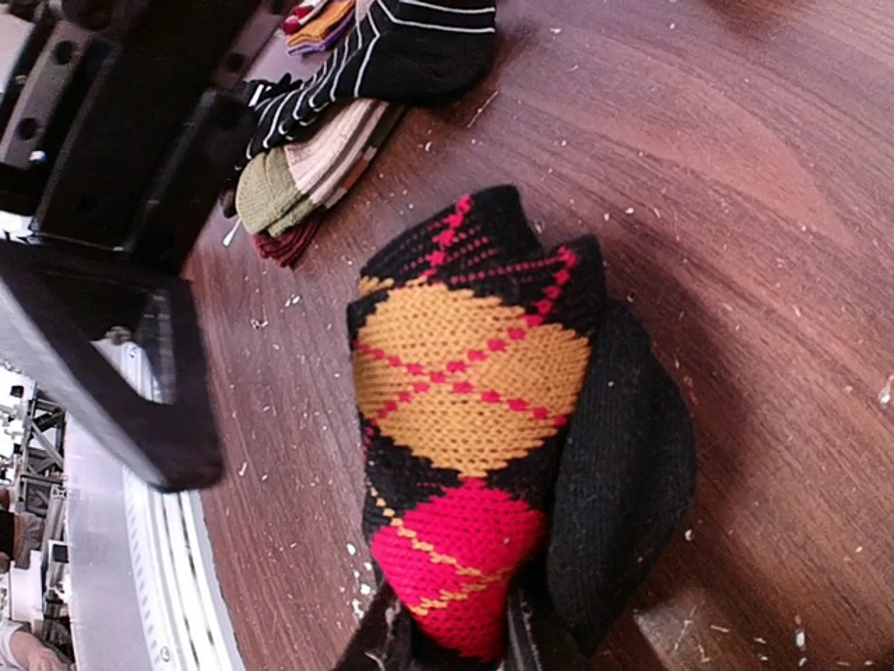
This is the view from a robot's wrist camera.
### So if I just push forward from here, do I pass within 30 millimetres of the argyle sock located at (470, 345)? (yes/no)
no

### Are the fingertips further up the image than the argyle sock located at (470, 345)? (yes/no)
no

